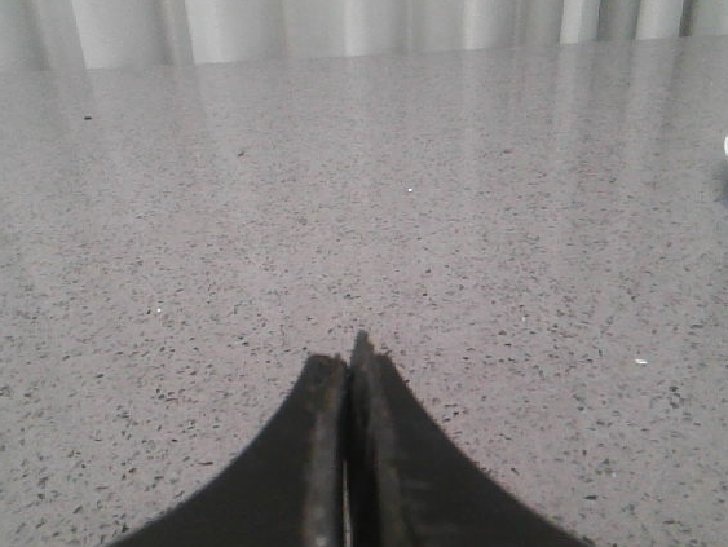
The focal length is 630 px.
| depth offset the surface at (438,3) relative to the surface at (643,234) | 40.2 cm |
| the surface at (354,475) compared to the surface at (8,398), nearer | The surface at (354,475) |
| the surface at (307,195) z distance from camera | 37.0 cm |
